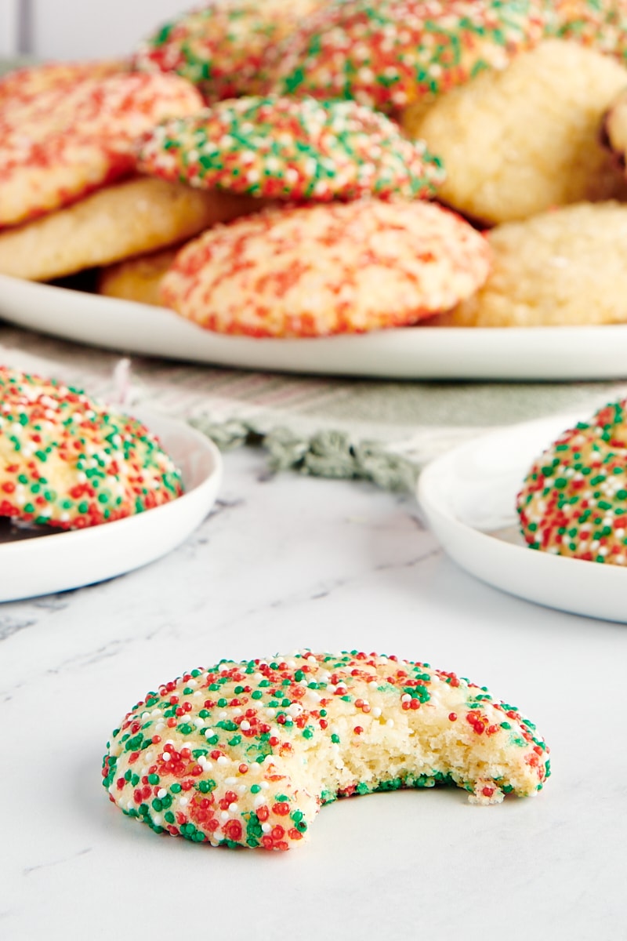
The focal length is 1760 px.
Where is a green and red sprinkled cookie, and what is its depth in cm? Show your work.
Pixel: (309, 744)
Opposite edges: (106, 763), (531, 725)
Size in pixels = sqrt((531 - 106)^2 + (763 - 725)^2) = 427 px
Physical size: about 6.7 cm
Depth = focal length * physical size / size in pixels = 1760 * 6.7 / 427 = 27.6 cm
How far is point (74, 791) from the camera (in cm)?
27.9
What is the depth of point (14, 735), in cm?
29.5
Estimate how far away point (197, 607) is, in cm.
34.8
